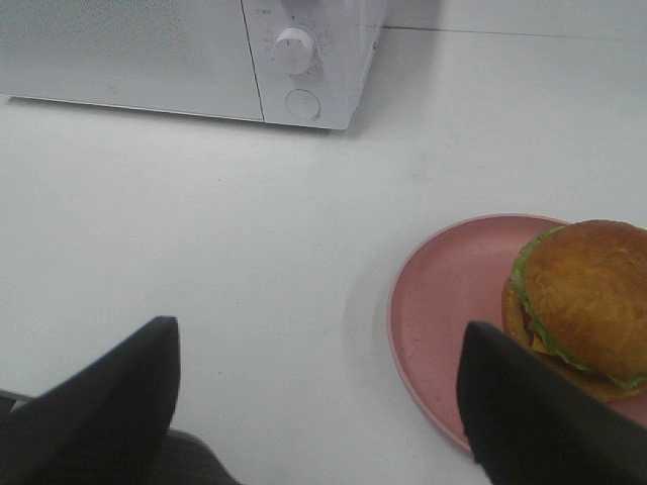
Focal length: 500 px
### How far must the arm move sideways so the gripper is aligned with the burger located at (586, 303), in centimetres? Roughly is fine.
Looks like 15 centimeters to the right.

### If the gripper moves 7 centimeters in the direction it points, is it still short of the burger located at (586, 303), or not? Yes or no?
Yes

